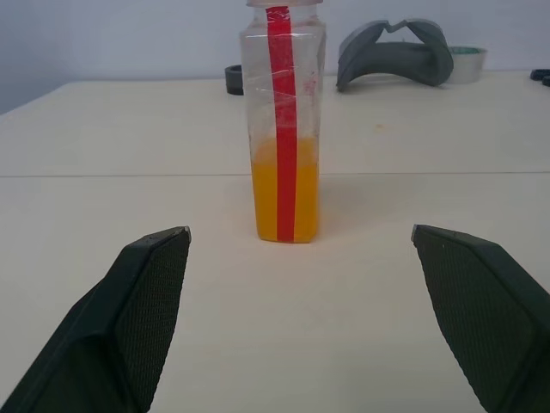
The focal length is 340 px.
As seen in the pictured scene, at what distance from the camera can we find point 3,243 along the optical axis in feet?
0.819

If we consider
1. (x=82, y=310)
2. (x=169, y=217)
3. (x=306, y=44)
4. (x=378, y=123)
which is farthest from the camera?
(x=378, y=123)

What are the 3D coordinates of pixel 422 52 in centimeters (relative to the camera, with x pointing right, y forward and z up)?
(22.0, 50.5, 23.4)

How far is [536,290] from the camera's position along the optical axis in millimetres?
63

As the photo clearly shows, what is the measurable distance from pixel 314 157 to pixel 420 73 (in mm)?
431

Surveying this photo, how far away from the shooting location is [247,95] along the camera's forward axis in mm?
187

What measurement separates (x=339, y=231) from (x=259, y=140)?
90 millimetres

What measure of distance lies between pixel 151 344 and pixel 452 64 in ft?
1.872

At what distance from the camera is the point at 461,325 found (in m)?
0.078

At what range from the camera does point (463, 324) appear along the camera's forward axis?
0.078 metres

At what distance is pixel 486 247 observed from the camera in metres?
0.075

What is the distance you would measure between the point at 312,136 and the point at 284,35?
0.055m

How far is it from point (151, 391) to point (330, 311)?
127 mm

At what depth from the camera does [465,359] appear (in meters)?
0.077

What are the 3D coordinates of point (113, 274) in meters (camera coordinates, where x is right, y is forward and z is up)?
(-0.033, 0.068, -0.013)

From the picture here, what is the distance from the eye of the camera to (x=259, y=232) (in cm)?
23.5

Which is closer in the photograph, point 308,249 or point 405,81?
point 308,249

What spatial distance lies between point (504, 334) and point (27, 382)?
0.084 metres

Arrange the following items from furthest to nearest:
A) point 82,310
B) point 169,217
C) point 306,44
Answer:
point 169,217 → point 306,44 → point 82,310

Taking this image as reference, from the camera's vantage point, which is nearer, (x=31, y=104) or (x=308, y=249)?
(x=308, y=249)

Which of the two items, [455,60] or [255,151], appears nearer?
[255,151]

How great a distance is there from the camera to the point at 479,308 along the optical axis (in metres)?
0.072

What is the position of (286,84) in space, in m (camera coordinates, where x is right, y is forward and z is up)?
(0.006, 0.180, 0.066)
